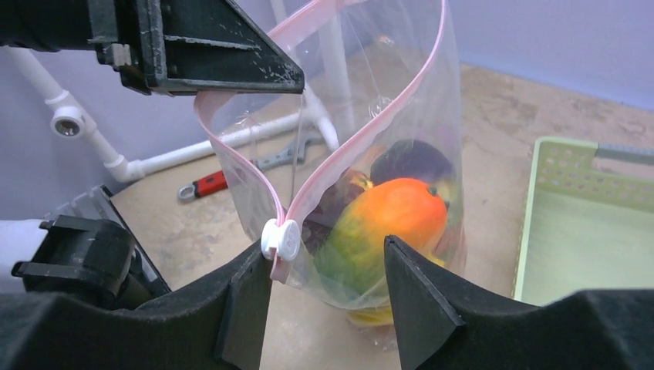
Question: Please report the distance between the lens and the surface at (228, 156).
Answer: 16.7 centimeters

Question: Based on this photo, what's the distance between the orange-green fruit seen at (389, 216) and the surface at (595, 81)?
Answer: 61.8 centimeters

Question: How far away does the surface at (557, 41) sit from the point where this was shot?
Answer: 60.4 centimeters

